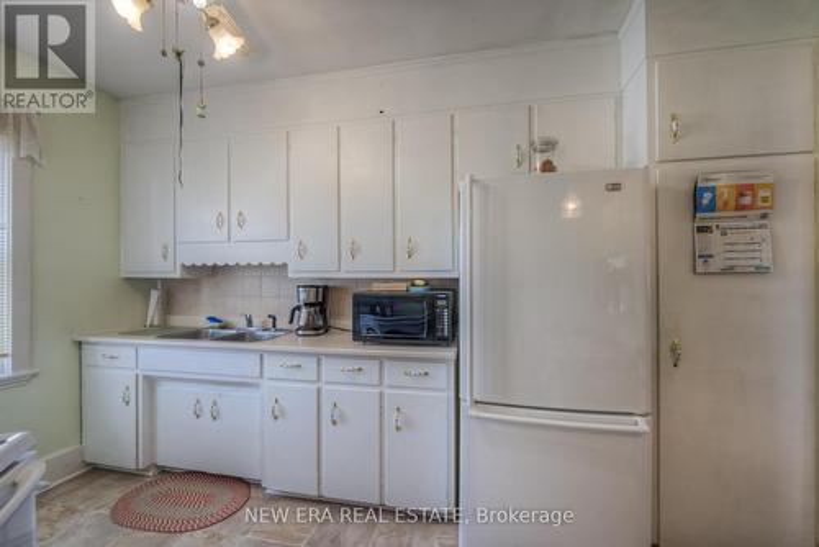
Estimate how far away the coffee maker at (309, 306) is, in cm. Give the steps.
Edge pixels: (309, 284), (309, 335)
Real size ~ 33.4 cm
Size in the image = 335 - 284 = 51 px
Focal length ~ 360 px
Distance = focal length * real size / size in the image = 360 * 33.4 / 51 = 235.8 cm
